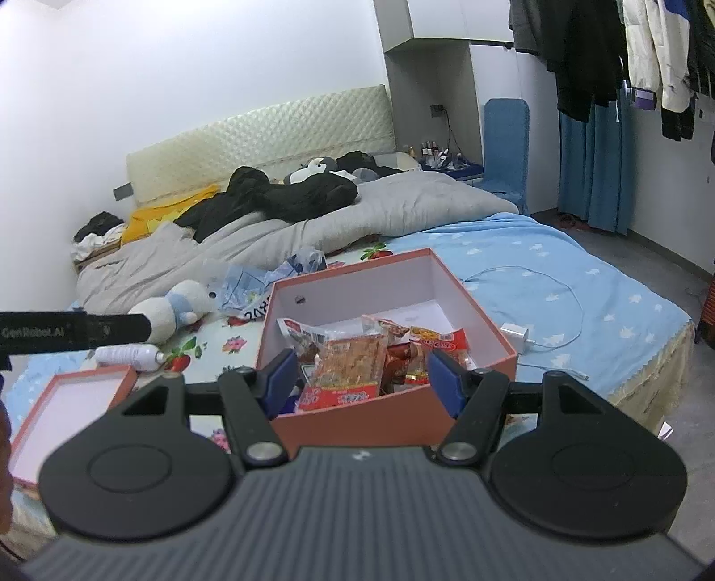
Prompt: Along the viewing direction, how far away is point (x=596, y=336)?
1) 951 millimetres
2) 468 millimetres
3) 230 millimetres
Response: 2

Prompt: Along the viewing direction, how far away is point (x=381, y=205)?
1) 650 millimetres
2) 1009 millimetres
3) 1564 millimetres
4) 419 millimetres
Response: 2

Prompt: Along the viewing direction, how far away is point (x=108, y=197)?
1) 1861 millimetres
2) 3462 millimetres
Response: 1

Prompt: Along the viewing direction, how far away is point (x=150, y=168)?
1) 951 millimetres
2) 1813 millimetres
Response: 2

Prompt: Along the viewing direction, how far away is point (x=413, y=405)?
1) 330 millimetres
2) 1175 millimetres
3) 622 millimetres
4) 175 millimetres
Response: 1

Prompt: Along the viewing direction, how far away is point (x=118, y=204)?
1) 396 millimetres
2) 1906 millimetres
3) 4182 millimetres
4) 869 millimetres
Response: 2

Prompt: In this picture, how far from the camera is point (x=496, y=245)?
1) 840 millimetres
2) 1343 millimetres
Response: 1

